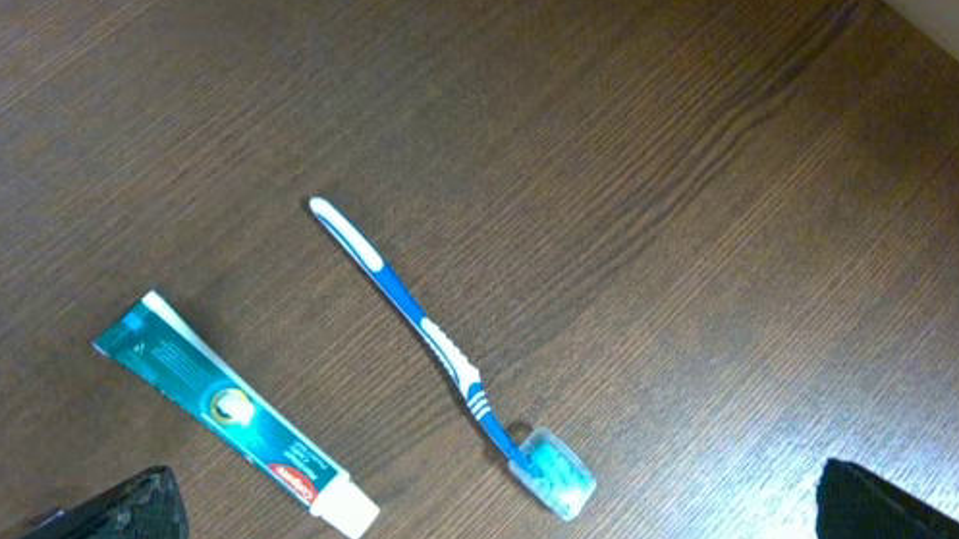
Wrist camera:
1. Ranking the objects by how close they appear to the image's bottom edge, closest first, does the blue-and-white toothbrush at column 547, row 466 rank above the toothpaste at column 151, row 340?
yes
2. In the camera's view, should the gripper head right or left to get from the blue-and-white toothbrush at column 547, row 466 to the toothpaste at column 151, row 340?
left
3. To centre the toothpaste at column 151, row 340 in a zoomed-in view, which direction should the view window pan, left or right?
left
